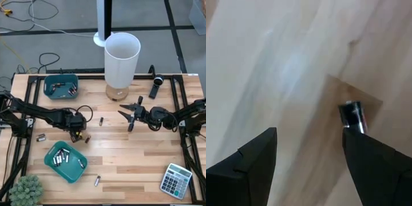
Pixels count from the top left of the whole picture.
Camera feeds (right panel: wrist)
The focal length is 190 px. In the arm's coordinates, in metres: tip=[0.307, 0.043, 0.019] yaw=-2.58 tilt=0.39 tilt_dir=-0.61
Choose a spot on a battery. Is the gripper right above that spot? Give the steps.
Battery: at (353, 114)
Going straight down, the gripper lands at: (312, 133)
Error right in the picture ~ 0.026 m
Error up in the picture ~ 0.012 m
Picture right, in the arm's axes = (cos(yaw), sin(yaw)) = (cos(-2.58), sin(-2.58)) = (-0.846, -0.533)
Picture up, in the arm's axes = (-sin(yaw), cos(yaw)) = (0.533, -0.846)
Move = error right * picture right + error up * picture up = 0.026 * (-0.846, -0.533) + 0.012 * (0.533, -0.846) = (-0.016, -0.024) m
Goal = tip + move = (0.307, 0.043) + (-0.016, -0.024) = (0.291, 0.019) m
Length of the move = sqrt((-0.016)**2 + (-0.024)**2) = 0.029 m
Lined up (within 0.02 m)? 0.029 >= 0.02, so no
